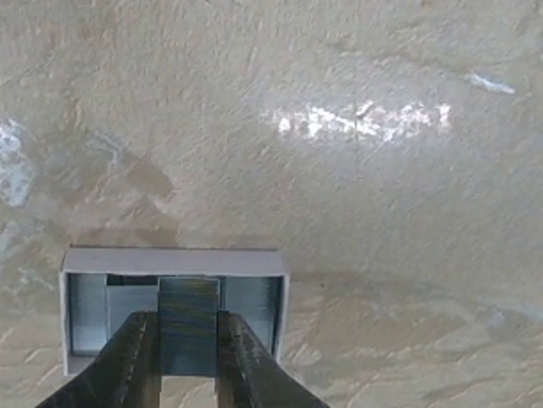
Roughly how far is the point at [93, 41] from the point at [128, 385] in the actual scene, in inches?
3.3
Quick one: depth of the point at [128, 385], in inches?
3.8
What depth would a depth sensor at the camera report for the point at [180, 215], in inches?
6.7
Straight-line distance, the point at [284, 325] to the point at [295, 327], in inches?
0.7
